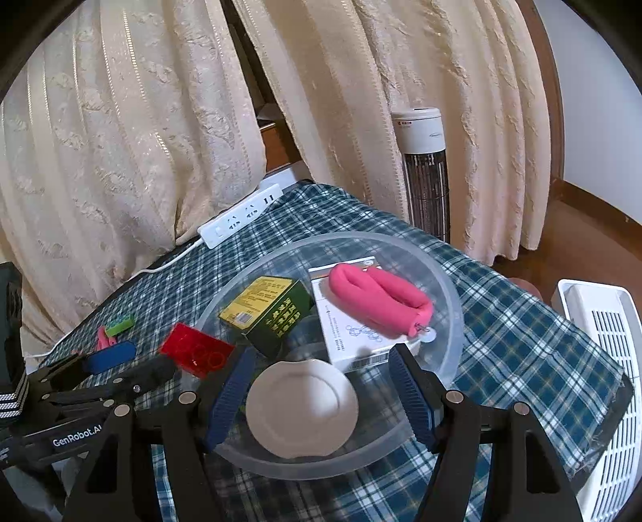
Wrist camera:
For my depth test, please say which of the point at <370, 258> and the white disc near <302, 408> is the farther object. Tell me briefly.
The point at <370, 258>.
What's the depth to the point at <527, 310>, in centimetres? A rough figure will do. Tell me briefly.
Close to 15 cm.
Which of the point at <245, 361> and the point at <526, 198> is at the front, depth-wise? Tell me briefly.
It looks like the point at <245, 361> is nearer.
Find the real distance, not the image one, between the point at <487, 258> and the white disc near <302, 408>. Answer in centimetres. A rough figure will do. Tell me briefly.
roughly 119 cm
